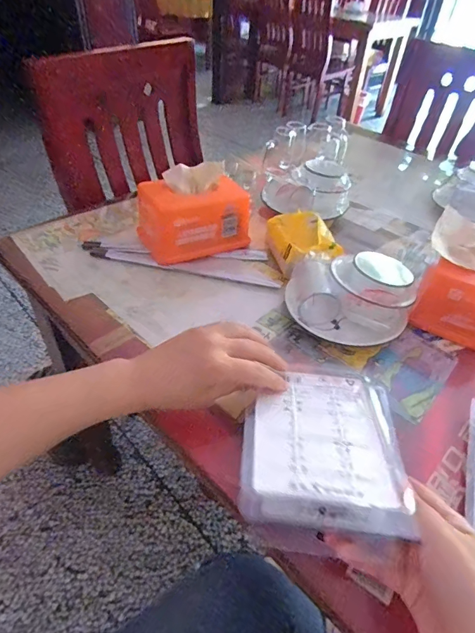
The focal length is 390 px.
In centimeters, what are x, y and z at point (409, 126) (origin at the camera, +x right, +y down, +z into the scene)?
(48.5, -53.7, 110.3)

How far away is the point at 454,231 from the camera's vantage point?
1.663 ft

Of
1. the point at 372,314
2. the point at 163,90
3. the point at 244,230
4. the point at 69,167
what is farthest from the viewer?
the point at 163,90

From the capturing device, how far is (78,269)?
56.7 centimetres

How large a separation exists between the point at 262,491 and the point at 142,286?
0.347m

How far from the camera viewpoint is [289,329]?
50.9 cm

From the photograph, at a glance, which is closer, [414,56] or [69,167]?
[69,167]

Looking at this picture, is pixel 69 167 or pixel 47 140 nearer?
pixel 47 140

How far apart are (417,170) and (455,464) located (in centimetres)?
88.9

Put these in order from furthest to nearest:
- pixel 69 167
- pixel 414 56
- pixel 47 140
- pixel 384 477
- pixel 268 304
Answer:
1. pixel 414 56
2. pixel 69 167
3. pixel 47 140
4. pixel 268 304
5. pixel 384 477

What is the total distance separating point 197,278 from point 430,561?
1.398 ft

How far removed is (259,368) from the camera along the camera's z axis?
14.32 inches

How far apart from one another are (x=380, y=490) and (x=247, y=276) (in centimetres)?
35.7

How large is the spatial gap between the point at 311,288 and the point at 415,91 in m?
0.908

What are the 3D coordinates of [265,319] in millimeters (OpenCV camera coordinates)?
(37, 4, 524)

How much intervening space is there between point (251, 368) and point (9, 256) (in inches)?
17.42

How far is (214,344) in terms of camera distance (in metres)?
0.355

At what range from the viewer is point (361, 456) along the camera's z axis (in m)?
0.328

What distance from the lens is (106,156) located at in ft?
2.650

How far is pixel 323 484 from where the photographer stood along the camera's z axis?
30.2 cm

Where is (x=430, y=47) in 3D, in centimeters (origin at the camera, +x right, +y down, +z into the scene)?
(49.5, -69.1, 100.5)

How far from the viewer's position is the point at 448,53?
38.05 inches

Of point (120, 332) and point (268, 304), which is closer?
point (120, 332)
